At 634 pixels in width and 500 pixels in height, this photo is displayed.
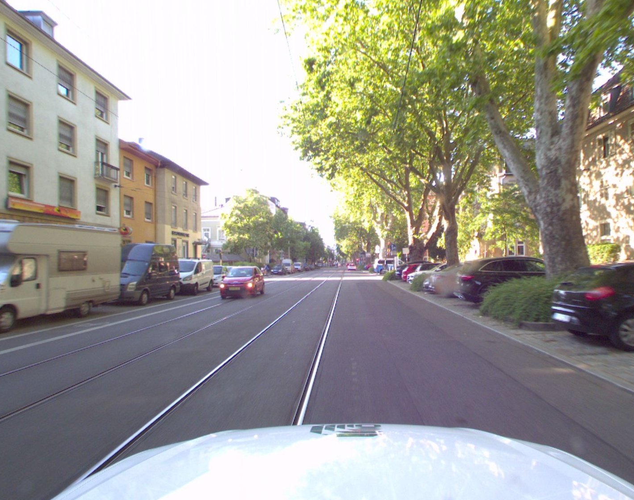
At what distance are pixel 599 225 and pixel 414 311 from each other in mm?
22270

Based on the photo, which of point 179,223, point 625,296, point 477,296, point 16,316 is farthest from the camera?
point 179,223

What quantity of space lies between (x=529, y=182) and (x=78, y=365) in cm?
1165

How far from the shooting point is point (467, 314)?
12.6 meters

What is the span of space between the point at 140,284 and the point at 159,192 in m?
20.2

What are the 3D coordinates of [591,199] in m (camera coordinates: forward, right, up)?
(29.59, 19.42, 3.52)

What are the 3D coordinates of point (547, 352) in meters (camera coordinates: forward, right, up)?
(7.14, 3.95, -1.73)

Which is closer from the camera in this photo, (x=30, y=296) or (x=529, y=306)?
(x=529, y=306)

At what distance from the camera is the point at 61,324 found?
43.7ft

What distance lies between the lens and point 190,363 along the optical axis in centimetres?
683

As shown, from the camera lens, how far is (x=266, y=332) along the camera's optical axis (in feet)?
32.6

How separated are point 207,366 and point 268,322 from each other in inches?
190

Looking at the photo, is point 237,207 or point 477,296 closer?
point 477,296

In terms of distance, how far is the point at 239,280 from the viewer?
20.4 metres

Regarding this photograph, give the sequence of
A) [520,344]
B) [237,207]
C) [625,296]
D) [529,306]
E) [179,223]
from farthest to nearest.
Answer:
[237,207], [179,223], [529,306], [520,344], [625,296]

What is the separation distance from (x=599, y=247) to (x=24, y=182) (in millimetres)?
31013

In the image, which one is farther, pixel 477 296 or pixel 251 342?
pixel 477 296

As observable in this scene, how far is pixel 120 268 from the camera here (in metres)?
16.4

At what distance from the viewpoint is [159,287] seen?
20033mm

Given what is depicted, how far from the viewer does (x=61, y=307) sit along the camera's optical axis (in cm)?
1322

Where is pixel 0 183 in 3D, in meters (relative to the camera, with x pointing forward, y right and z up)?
(20.68, -14.42, 2.97)

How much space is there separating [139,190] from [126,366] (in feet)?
85.3

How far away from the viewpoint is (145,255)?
64.0 feet
